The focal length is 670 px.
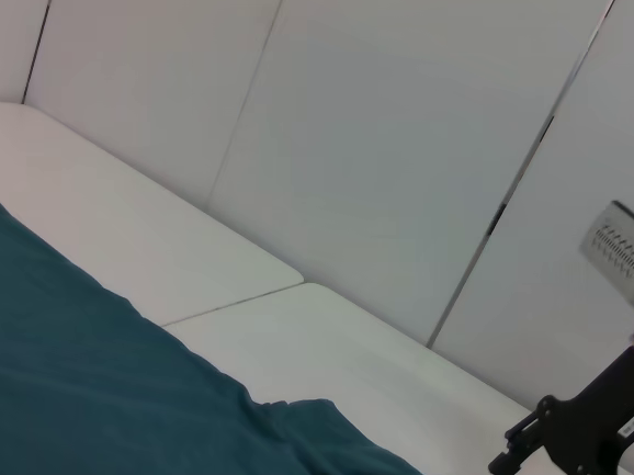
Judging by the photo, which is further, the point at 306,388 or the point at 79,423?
the point at 306,388

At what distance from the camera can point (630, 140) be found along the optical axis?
717mm

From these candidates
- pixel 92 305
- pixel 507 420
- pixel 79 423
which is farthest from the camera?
pixel 507 420

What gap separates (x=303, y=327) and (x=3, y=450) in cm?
39.1

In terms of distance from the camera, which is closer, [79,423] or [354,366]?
[79,423]

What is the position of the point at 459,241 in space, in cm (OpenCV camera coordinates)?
(17.3, 0.5, 81.9)

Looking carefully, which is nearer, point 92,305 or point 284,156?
point 92,305

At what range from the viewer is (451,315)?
2.740 feet

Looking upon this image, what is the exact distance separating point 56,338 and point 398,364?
0.386 metres

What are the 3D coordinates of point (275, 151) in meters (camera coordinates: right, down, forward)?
(-0.057, -0.119, 0.931)

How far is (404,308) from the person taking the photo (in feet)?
2.833

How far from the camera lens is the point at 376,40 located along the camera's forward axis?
0.839 meters

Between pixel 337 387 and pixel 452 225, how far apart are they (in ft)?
0.892

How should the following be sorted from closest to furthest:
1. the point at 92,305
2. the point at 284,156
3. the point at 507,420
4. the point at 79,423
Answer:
1. the point at 79,423
2. the point at 92,305
3. the point at 507,420
4. the point at 284,156

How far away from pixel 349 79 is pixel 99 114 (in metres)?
0.441

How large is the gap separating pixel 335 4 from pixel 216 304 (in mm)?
416

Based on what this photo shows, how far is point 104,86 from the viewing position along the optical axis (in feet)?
3.464

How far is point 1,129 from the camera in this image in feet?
3.159

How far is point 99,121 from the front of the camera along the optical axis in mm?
1073

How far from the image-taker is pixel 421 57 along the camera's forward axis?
2.670ft

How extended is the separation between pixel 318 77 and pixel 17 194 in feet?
1.316

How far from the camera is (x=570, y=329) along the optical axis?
0.771 m

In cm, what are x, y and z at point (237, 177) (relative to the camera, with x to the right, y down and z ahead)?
(-11.5, -8.8, 96.7)
